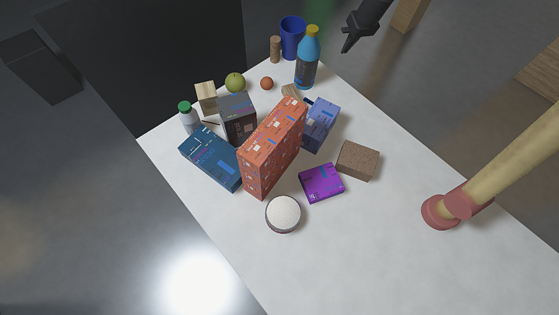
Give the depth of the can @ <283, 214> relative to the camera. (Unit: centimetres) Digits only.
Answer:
62.7
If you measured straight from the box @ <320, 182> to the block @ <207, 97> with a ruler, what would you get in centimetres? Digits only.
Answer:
36.1
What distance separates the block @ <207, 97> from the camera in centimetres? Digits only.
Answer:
71.5
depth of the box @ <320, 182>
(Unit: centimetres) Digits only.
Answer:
67.3
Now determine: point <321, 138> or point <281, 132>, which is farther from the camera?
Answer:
point <321, 138>
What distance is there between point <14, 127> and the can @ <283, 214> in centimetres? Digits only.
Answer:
169.6
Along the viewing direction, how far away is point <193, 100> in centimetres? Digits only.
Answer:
126.2
